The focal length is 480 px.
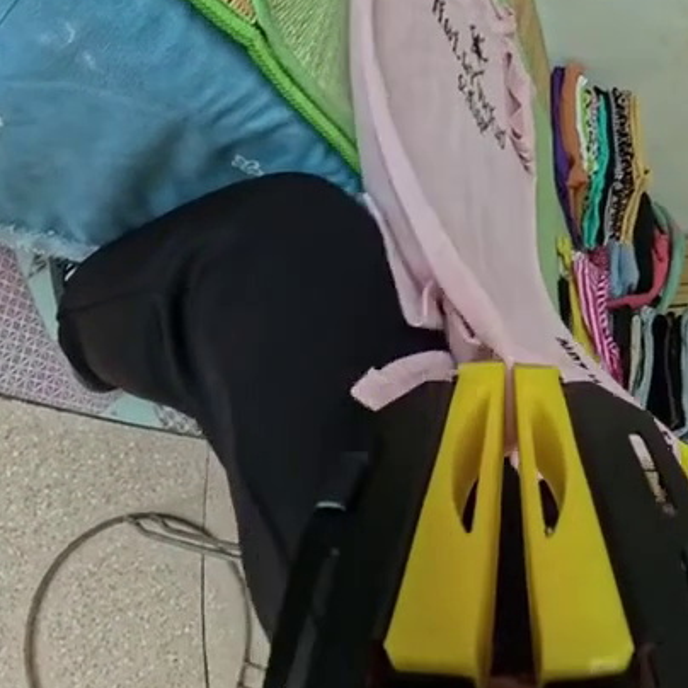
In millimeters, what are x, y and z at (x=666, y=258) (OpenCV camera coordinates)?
(1431, -429, 1801)

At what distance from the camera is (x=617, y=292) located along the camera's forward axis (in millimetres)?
1906

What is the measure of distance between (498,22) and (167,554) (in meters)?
1.340

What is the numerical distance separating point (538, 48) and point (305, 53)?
135.1 centimetres

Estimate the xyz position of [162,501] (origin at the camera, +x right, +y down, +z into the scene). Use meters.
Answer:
(-0.401, 0.316, 0.979)

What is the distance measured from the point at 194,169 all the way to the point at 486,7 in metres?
0.791

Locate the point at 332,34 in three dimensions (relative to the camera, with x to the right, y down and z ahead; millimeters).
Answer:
(-27, -262, 373)

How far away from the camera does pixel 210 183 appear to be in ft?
1.360

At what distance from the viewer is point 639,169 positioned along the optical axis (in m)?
1.247

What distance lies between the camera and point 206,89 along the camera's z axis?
0.309 m

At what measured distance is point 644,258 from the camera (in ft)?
6.000

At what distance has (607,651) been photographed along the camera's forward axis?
0.050m

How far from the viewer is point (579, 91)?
141.4 centimetres

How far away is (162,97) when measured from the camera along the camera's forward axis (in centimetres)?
30.5

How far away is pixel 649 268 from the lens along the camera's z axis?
5.978ft
